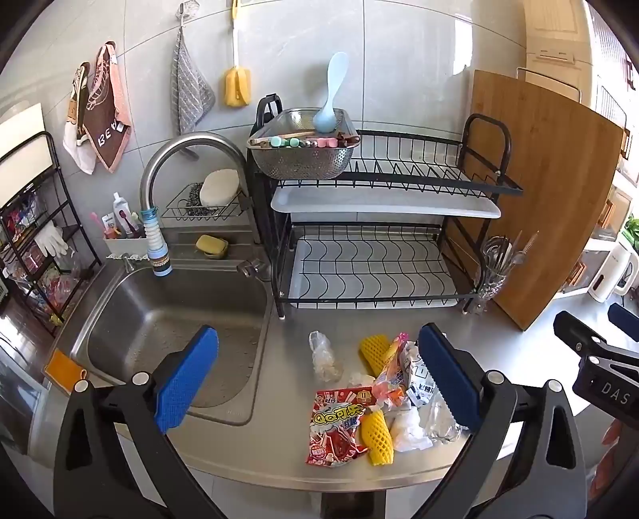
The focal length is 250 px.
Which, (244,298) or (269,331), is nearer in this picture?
(269,331)

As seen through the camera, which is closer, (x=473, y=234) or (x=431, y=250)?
(x=473, y=234)

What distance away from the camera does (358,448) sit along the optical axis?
0.27m

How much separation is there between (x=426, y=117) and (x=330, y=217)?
1.124 feet

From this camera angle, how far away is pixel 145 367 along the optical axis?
566mm

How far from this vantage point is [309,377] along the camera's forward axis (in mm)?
391

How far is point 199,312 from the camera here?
2.385 ft

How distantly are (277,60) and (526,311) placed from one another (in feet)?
2.51

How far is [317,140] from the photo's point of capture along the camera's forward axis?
0.616ft

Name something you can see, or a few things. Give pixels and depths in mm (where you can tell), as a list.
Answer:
- scrunched clear plastic bag (324, 355)
- sink (167, 319): 716 mm
- yellow foam net (378, 439)
- red snack wrapper (338, 429): 302 mm

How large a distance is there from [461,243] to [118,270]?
101.3 cm

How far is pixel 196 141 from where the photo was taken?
1.100 ft

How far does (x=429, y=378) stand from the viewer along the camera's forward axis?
0.34 m

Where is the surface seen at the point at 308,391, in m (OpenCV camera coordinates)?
(-0.021, 0.227, 0.370)

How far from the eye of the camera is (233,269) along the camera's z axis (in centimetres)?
61.8

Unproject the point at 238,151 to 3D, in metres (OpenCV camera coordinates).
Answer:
(-0.146, -0.186, 0.391)

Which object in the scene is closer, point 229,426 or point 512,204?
point 229,426

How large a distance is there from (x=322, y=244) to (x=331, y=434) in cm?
42.6
